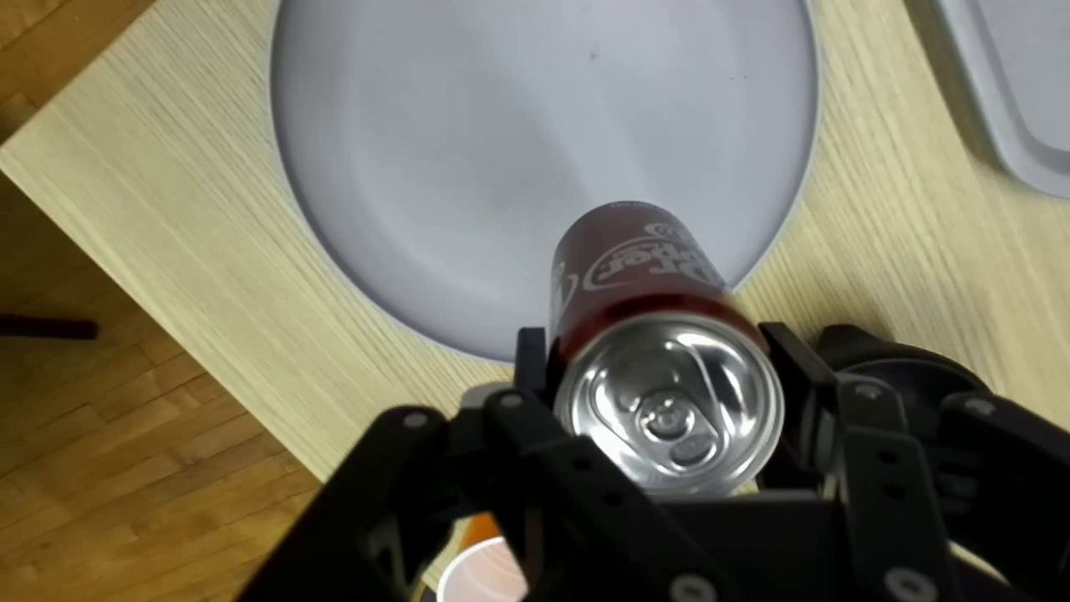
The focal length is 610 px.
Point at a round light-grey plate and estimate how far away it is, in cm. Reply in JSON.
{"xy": [481, 115], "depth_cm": 30.9}
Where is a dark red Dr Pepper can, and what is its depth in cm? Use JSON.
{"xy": [670, 394], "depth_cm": 14.3}
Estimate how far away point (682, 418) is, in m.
0.14
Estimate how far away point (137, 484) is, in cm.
138.4
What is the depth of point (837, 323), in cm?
34.7
